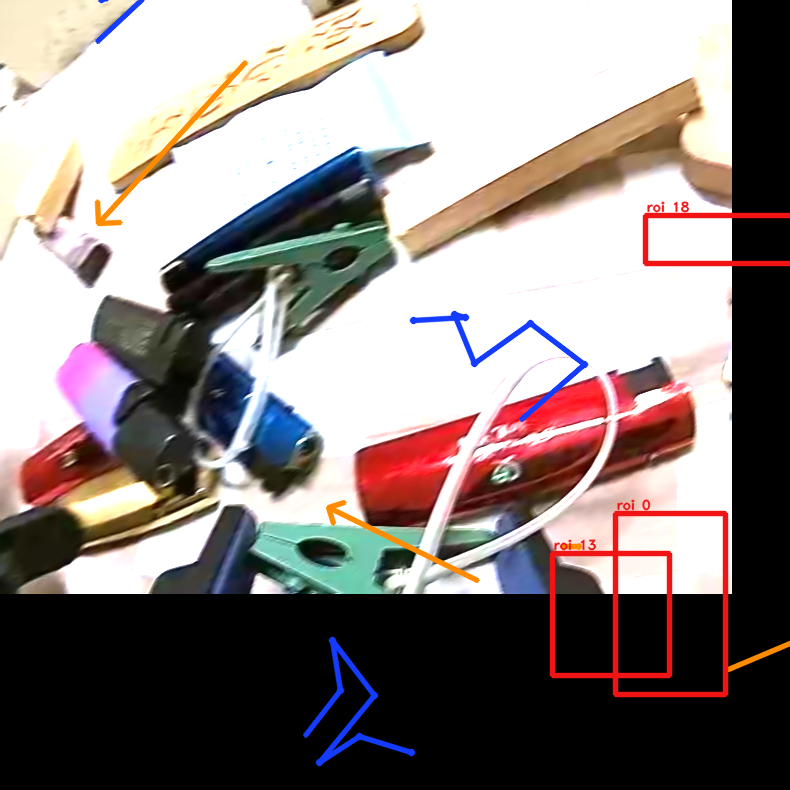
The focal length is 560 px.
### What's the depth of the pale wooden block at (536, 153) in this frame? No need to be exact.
The pale wooden block at (536, 153) appears at a camera distance of 141 mm.

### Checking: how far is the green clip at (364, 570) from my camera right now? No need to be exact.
The z-distance from the camera to the green clip at (364, 570) is 100 mm.

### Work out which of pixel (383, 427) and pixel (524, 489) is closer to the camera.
Depth-wise, of pixel (383, 427) and pixel (524, 489), the nearer is pixel (524, 489).

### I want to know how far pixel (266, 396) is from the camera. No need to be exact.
The z-distance from the camera to pixel (266, 396) is 150 mm.

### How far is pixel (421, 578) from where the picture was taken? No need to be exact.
Looking through the camera, pixel (421, 578) is about 99 mm away.

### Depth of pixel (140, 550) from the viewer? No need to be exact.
Looking through the camera, pixel (140, 550) is about 156 mm away.

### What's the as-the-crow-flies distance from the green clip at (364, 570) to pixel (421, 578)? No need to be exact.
The distance separating the green clip at (364, 570) and pixel (421, 578) is roughly 11 mm.

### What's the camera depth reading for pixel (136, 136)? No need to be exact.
The picture puts pixel (136, 136) at a depth of 263 mm.

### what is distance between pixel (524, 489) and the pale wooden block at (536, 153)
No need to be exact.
In the real scene, pixel (524, 489) and the pale wooden block at (536, 153) are separated by 85 mm, point to point.

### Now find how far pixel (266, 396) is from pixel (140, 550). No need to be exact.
A straight line from pixel (140, 550) to pixel (266, 396) would be 70 mm long.

